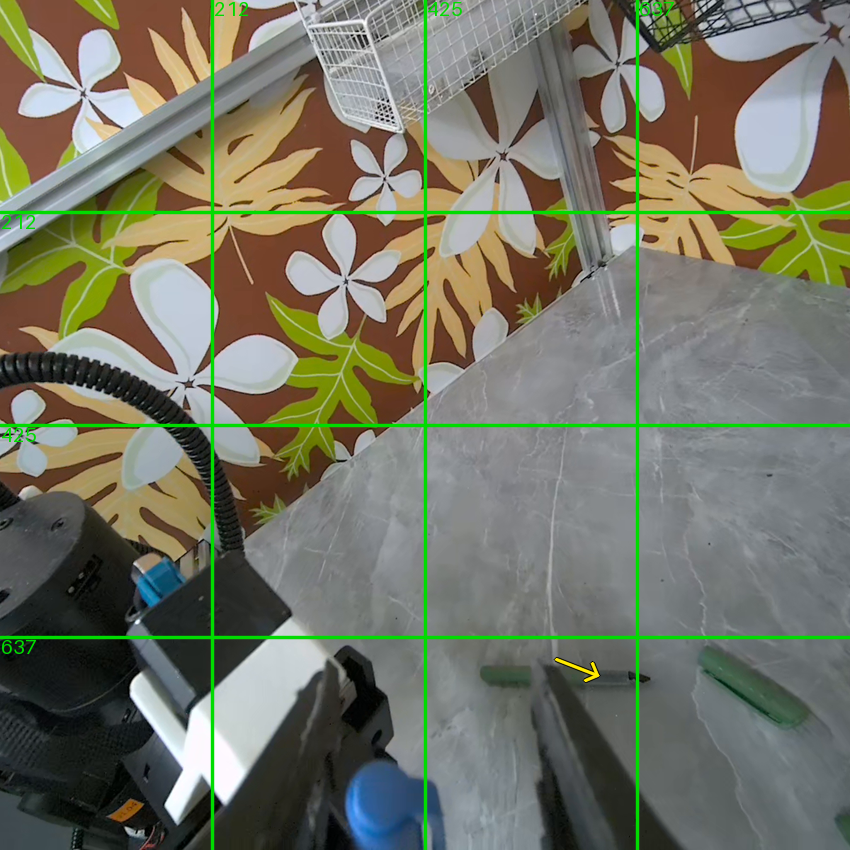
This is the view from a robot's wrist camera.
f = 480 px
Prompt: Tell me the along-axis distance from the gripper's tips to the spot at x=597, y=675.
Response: About 17 centimetres.

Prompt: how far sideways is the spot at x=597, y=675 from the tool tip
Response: 12 centimetres to the right.

